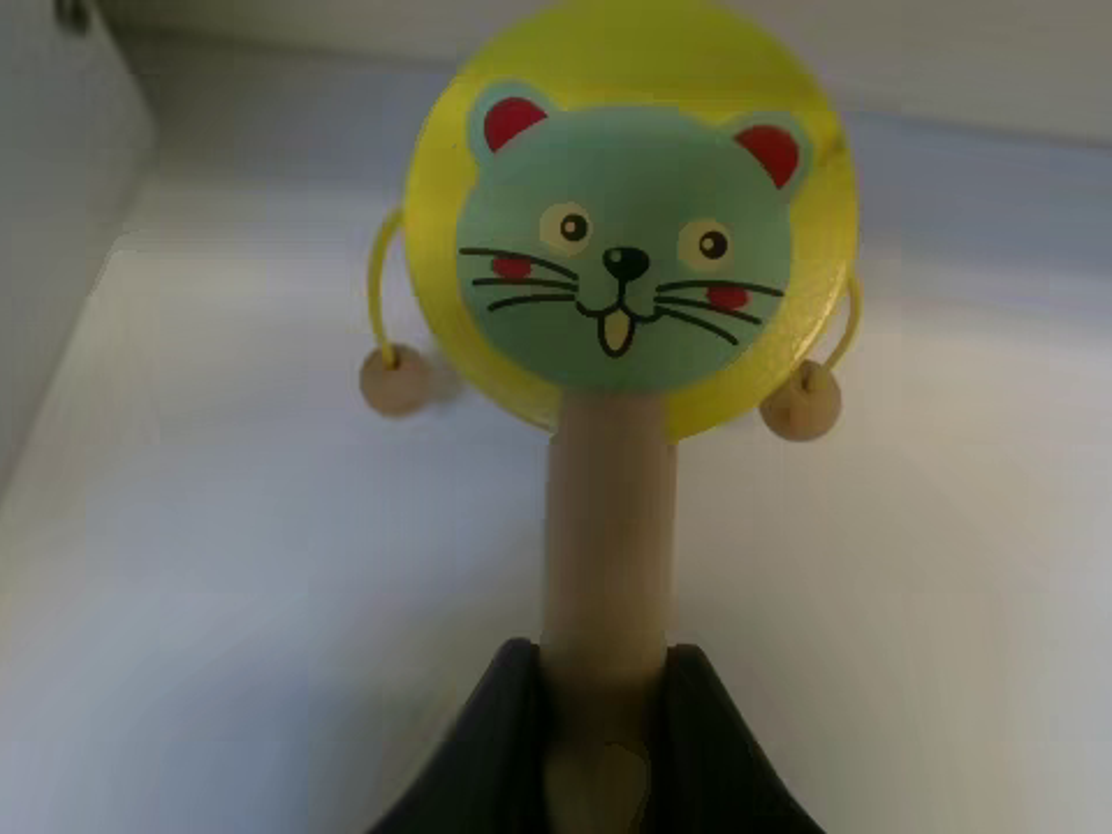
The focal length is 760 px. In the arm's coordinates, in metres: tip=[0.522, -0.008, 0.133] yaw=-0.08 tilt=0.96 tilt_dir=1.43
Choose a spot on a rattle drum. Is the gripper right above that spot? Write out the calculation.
Rattle drum: at (628, 232)
Going straight down, the gripper lands at: (603, 657)
Offset right in the image ≈ 0.000 m
Offset up in the image ≈ 0.048 m
Image right, in the arm's axes = (cos(yaw), sin(yaw)) = (cos(-0.08), sin(-0.08)) = (0.997, -0.080)
Image up, in the arm's axes = (-sin(yaw), cos(yaw)) = (0.080, 0.997)
Move = offset right × image right + offset up × image up = 0.000 × (0.997, -0.080) + 0.048 × (0.080, 0.997) = (0.004, 0.048) m
Target = tip + move = (0.522, -0.008) + (0.004, 0.048) = (0.526, 0.040) m
Length of the move = √(0.004² + 0.048²) = 0.048 m
Lined up (within 0.02 m)? 0.048 ≥ 0.02, so no
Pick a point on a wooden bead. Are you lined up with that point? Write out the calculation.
Wooden bead: at (397, 381)
Going straight down, the gripper lands at: (603, 657)
Offset right in the image ≈ -0.038 m
Offset up in the image ≈ 0.053 m
Image right, in the arm's axes = (cos(yaw), sin(yaw)) = (cos(-0.08), sin(-0.08)) = (0.997, -0.080)
Image up, in the arm's axes = (-sin(yaw), cos(yaw)) = (0.080, 0.997)
Move = offset right × image right + offset up × image up = -0.038 × (0.997, -0.080) + 0.053 × (0.080, 0.997) = (-0.034, 0.056) m
Target = tip + move = (0.522, -0.008) + (-0.034, 0.056) = (0.488, 0.048) m
Length of the move = √((-0.034)² + 0.056²) = 0.066 m
Lined up (within 0.02 m)? 0.066 ≥ 0.02, so no
